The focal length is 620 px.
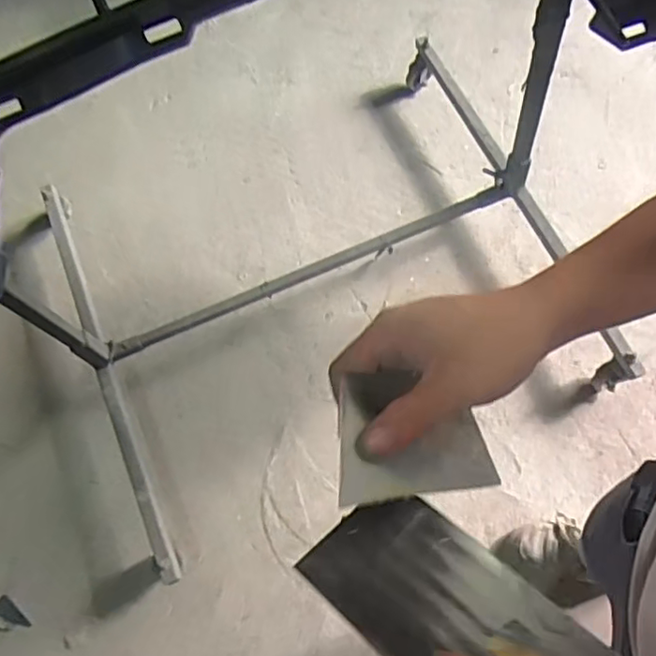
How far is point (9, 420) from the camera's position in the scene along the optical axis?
4.665 feet

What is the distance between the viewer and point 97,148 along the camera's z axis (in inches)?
62.18

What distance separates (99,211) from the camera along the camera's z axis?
155.0 centimetres

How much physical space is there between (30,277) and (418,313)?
1373 mm

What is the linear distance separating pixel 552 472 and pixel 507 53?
1099 mm

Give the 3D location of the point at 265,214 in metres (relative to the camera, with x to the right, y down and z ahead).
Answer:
(-0.150, -0.277, 1.501)

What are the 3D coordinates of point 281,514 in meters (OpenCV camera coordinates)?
(-0.097, 0.392, 1.316)

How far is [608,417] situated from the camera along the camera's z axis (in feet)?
4.312

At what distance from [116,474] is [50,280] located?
0.486 metres

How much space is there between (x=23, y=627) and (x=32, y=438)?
1.258ft

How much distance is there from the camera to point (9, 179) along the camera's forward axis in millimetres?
1522

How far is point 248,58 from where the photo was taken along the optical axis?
1.631 metres

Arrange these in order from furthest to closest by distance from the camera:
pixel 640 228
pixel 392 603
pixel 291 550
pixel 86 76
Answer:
pixel 291 550
pixel 86 76
pixel 640 228
pixel 392 603

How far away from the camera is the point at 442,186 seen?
5.042 ft

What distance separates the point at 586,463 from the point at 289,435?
0.636 m

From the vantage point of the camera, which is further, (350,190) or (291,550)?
(350,190)

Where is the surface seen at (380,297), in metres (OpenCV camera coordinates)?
(0.122, -0.071, 1.431)

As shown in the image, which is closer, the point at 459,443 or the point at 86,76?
the point at 459,443

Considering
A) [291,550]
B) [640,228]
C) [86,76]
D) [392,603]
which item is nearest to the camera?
[392,603]

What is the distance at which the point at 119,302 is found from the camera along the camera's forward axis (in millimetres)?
1488

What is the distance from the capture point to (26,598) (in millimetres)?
1319

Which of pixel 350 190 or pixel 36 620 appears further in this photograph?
pixel 350 190

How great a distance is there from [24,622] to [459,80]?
162.5 cm
